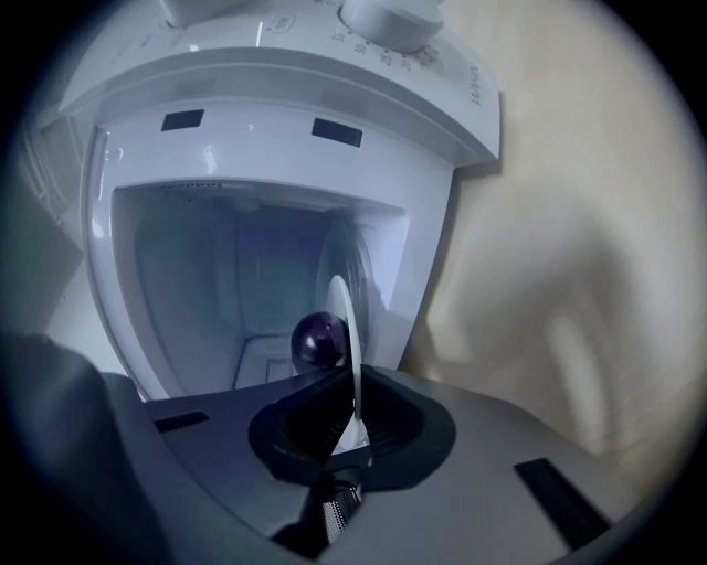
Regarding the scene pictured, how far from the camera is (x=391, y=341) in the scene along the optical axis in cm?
13.7

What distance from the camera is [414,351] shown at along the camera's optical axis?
0.160 m

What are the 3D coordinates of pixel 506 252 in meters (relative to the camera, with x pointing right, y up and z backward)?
(0.095, 0.020, -0.084)

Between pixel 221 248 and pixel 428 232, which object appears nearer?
pixel 428 232

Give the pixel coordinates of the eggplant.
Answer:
(319,339)

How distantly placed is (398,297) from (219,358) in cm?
29.0

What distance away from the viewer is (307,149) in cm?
6.7

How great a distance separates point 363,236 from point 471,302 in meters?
0.109

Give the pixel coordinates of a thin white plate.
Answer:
(339,319)

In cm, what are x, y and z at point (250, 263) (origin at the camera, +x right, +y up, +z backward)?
(-19.6, 3.7, -27.5)

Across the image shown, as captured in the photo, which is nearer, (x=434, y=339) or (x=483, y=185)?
(x=483, y=185)

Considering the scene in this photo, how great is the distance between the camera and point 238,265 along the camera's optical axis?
0.860 ft

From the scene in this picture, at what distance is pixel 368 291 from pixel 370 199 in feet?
0.277

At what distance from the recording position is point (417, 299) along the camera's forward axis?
0.129 meters

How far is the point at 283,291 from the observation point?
1.069ft

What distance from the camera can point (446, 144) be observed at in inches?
2.78

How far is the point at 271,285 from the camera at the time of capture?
309mm

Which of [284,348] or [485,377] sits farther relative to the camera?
[284,348]
